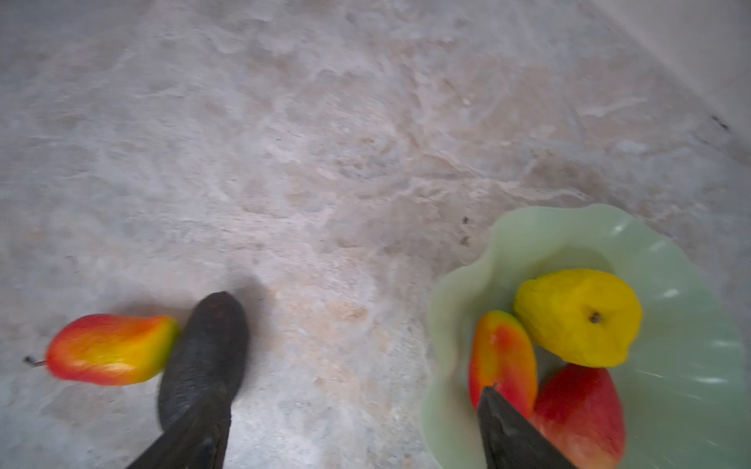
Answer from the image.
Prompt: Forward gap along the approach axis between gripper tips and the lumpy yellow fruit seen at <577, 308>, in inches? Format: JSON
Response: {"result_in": 3.0}

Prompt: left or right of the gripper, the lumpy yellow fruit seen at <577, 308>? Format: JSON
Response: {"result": "right"}

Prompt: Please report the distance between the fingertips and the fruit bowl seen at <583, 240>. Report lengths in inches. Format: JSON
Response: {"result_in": 8.1}

